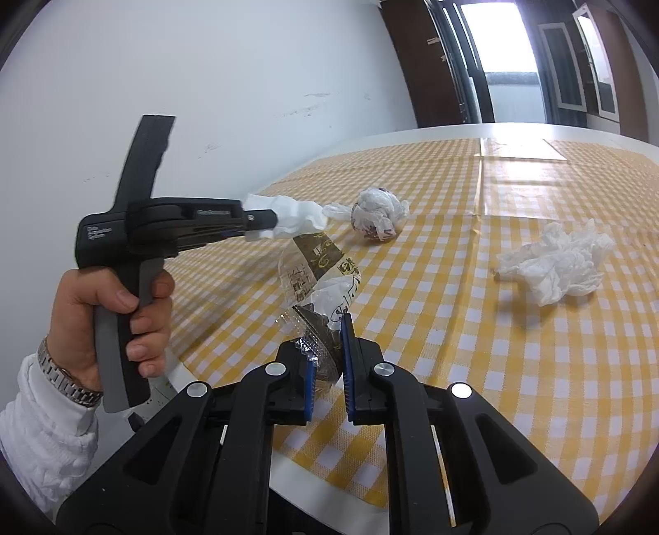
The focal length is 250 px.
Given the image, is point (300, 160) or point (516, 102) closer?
point (300, 160)

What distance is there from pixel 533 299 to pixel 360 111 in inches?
57.93

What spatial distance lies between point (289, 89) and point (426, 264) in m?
1.013

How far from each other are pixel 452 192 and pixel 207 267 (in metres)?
0.369

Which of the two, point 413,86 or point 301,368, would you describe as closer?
point 301,368

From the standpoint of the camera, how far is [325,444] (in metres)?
0.106

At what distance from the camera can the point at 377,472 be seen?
86mm

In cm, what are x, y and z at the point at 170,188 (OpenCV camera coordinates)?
(-44.6, -20.8, 59.8)

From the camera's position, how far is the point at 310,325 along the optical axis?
10.8 centimetres

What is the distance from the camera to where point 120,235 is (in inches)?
4.37

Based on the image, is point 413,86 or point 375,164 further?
point 413,86

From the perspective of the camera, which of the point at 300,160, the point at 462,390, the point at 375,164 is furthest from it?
the point at 300,160

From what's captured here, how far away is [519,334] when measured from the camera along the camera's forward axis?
0.383 feet

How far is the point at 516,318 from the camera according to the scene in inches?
4.97

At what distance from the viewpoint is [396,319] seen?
6.56 inches

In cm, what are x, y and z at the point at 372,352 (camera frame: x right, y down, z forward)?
(1.7, 3.5, 9.3)

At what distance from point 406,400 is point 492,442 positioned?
0.102ft

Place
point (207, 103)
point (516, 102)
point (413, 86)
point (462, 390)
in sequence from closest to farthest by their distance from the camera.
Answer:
point (462, 390) < point (207, 103) < point (413, 86) < point (516, 102)

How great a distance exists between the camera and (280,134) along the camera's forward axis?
0.881m

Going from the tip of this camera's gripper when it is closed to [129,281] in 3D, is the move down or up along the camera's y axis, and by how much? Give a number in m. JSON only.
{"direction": "up", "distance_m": 0.023}

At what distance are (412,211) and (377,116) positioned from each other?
1.485 m

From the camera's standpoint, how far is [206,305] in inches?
10.20

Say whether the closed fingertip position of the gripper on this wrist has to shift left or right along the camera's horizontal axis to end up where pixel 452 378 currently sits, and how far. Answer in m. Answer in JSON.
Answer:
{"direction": "right", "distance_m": 0.066}

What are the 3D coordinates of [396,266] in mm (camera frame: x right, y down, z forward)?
(60, 4, 216)

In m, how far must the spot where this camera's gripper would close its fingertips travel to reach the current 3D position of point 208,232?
0.102

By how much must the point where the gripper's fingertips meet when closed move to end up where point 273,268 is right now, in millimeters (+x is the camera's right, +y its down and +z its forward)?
(-63, -29, 155)

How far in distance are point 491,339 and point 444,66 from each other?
2.402 m
